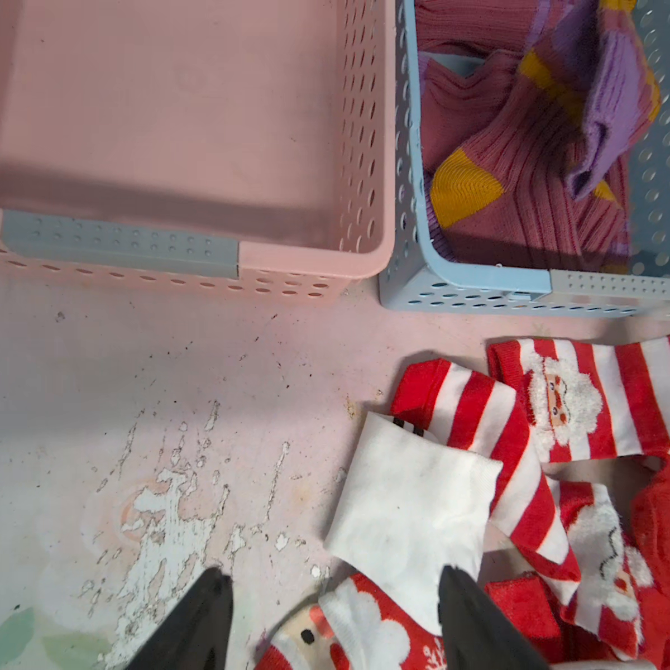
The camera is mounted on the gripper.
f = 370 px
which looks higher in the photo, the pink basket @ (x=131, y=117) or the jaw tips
In the photo, the pink basket @ (x=131, y=117) appears higher than the jaw tips.
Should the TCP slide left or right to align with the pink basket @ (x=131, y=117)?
Pretty sure it's left.
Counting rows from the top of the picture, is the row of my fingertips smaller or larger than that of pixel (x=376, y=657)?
The row number is smaller for the fingertips.
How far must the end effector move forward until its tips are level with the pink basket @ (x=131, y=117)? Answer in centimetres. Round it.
20cm along the approach axis.
